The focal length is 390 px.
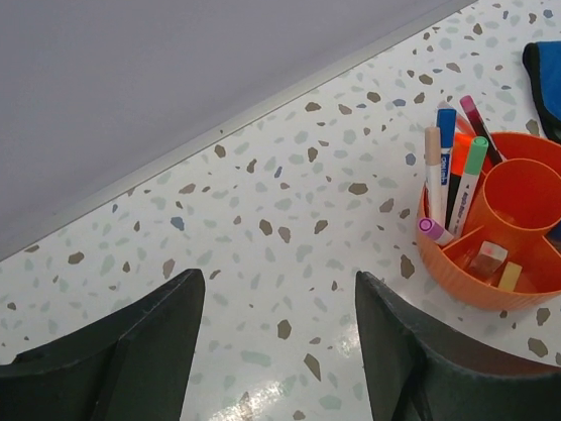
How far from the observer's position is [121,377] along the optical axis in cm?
8.0

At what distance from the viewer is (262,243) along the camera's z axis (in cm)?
43.3

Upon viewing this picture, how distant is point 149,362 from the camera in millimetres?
94

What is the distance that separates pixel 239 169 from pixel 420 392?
1.374ft

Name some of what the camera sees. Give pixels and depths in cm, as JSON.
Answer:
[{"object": "round orange caddy", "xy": [445, 262], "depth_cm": 31.3}]

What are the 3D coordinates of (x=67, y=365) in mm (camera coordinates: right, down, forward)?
(-35, 26, 66)

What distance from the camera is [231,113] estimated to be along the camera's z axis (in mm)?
516

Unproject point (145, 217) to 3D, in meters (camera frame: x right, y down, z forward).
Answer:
(-0.157, 0.008, 0.467)

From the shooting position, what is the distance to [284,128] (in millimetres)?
490

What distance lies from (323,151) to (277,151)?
2.16 inches

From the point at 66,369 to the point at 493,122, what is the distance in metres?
0.500

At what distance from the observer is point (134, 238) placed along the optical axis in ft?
1.503

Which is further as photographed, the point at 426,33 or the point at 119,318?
the point at 426,33

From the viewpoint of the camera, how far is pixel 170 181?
0.482 meters

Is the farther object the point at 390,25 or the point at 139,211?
the point at 390,25

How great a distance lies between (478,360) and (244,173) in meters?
0.419

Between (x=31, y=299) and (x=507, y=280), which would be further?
(x=31, y=299)

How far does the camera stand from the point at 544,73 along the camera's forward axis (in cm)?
45.1
